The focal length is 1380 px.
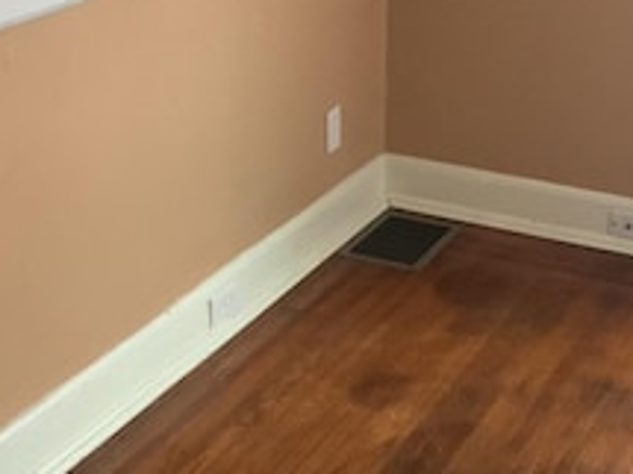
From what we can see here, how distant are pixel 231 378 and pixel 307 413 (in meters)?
0.21

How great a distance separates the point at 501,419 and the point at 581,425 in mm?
159

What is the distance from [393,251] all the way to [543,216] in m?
0.42

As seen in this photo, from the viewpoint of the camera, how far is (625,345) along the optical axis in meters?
3.01

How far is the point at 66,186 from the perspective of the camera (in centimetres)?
249

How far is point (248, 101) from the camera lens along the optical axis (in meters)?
3.01

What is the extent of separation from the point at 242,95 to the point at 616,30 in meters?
0.97

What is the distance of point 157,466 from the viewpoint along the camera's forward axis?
2569 millimetres

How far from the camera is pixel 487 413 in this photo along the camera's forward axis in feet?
8.96

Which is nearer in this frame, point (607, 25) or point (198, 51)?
point (198, 51)

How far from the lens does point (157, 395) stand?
110 inches

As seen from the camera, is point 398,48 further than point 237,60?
Yes

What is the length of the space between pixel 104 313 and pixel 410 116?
1.28m

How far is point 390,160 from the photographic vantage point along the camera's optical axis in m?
3.72

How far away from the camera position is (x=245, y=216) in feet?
10.1

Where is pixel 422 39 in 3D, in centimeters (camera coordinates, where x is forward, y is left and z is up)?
(357, -27, 50)

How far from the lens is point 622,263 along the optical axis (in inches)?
134

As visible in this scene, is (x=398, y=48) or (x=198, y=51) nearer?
(x=198, y=51)

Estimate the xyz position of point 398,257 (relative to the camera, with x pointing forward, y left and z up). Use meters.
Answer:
(3.44, -0.21, -0.05)

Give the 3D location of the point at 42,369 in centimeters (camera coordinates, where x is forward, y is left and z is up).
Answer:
(251, 48, -24)

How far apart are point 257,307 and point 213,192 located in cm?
33
